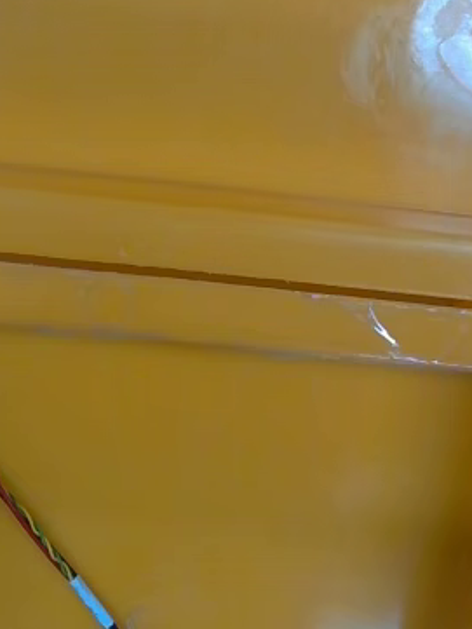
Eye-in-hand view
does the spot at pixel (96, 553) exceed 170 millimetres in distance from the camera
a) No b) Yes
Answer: b
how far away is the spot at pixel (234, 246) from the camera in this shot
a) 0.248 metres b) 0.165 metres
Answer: b
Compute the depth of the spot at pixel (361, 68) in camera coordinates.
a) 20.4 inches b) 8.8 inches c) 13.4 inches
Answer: b
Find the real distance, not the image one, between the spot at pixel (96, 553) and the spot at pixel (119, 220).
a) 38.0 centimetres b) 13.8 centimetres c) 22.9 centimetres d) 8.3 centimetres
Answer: b
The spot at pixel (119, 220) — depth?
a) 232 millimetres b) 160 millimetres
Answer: b
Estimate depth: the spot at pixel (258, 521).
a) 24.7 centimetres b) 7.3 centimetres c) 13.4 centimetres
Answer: a
